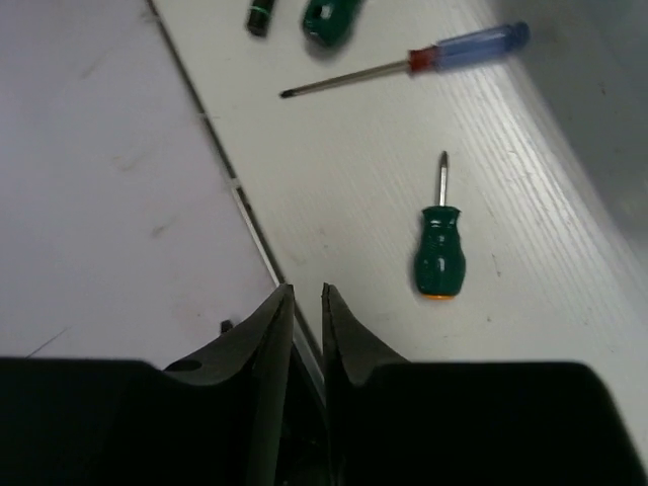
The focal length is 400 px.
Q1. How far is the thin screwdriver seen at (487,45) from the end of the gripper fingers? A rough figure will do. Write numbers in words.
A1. Two hundred ten millimetres.

